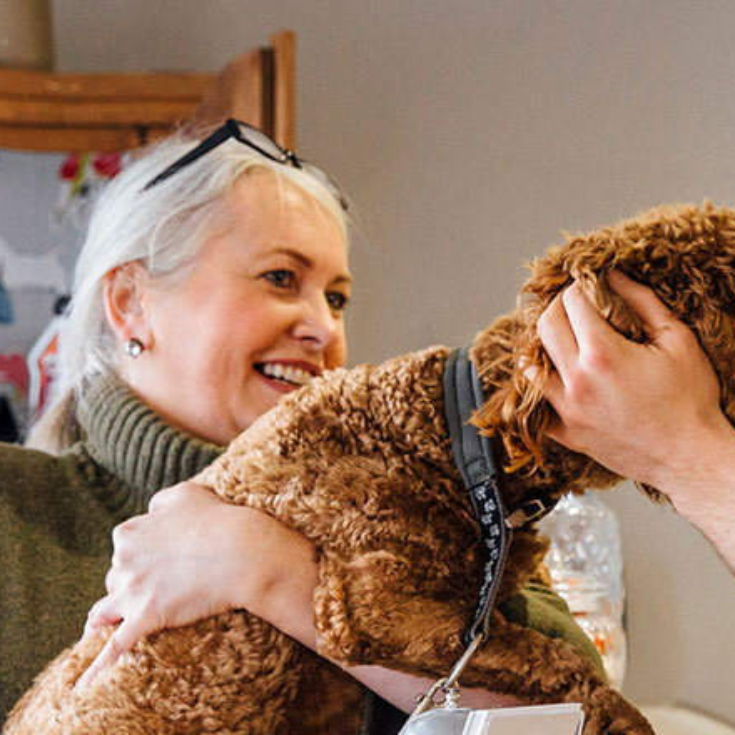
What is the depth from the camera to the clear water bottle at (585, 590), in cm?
260.7
